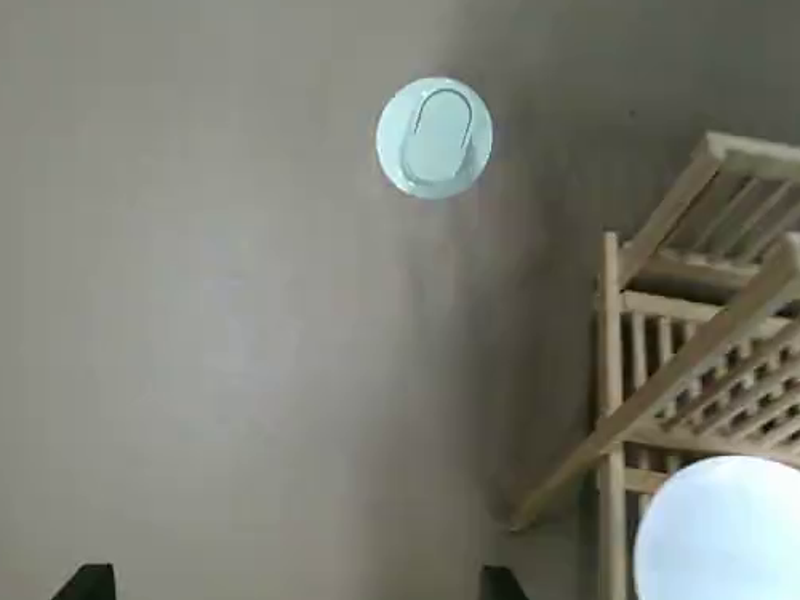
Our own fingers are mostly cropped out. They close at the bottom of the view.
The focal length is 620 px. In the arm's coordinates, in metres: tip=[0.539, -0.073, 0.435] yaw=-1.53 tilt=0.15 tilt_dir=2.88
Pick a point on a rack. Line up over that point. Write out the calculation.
Rack: at (690, 349)
Where the gripper would land: (354, 301)
Error right in the image ≈ 0.202 m
Error up in the image ≈ 0.007 m (measured in the arm's xy plane; from this camera angle, the point appears below the landing spot)
Image right, in the arm's axes = (cos(yaw), sin(yaw)) = (cos(-1.53), sin(-1.53)) = (0.041, -0.999)
Image up, in the arm's axes = (-sin(yaw), cos(yaw)) = (0.999, 0.041)
Move = error right * image right + error up * image up = 0.202 * (0.041, -0.999) + 0.007 * (0.999, 0.041) = (0.015, -0.202) m
Target = tip + move = (0.539, -0.073) + (0.015, -0.202) = (0.554, -0.275) m
Distance to move = sqrt(0.015^2 + (-0.202)^2) = 0.203 m
Lined up before the move (within 0.02 m)? 0.203 >= 0.02, so no
